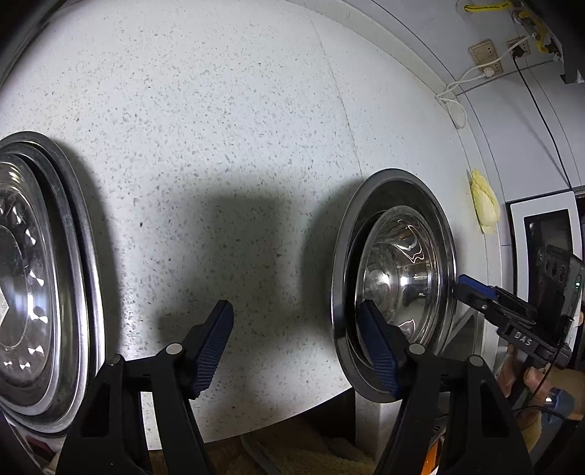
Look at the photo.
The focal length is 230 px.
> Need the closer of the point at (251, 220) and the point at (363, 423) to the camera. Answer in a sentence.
Measured from the camera, the closer of the point at (251, 220) and the point at (363, 423) is the point at (251, 220).
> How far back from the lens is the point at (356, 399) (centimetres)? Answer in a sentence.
Relative to the camera, the point at (356, 399) sits at a depth of 17.5 centimeters.
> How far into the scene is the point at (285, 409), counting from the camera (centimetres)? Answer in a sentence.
The point at (285, 409) has a depth from the camera of 13.4 centimeters.
